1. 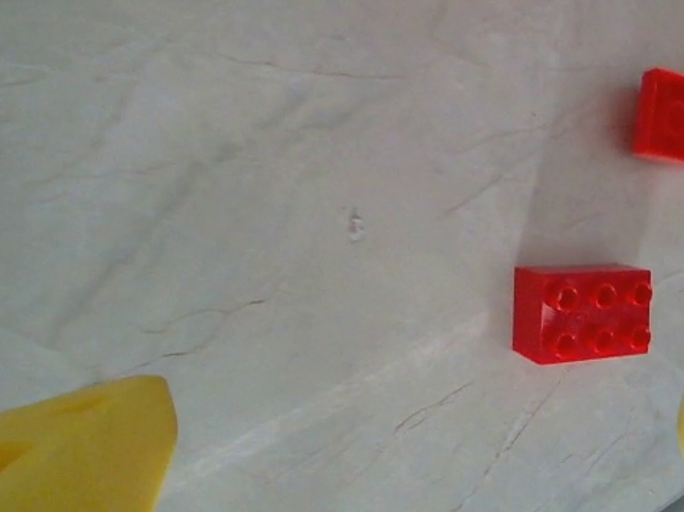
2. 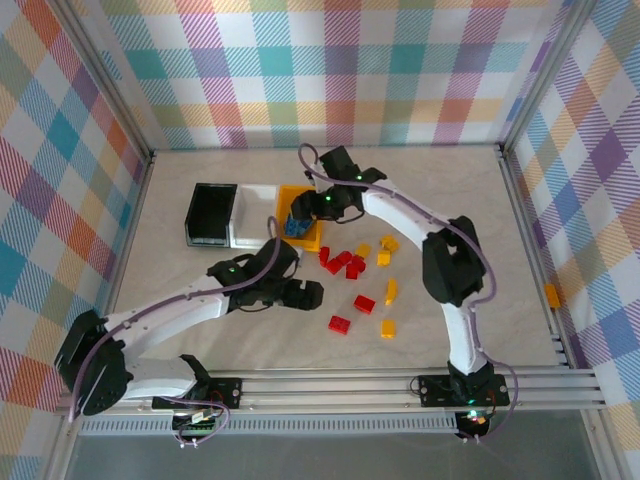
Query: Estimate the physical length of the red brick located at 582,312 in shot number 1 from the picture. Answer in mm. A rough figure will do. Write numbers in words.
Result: Fifty millimetres
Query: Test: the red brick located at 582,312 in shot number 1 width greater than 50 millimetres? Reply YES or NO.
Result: NO
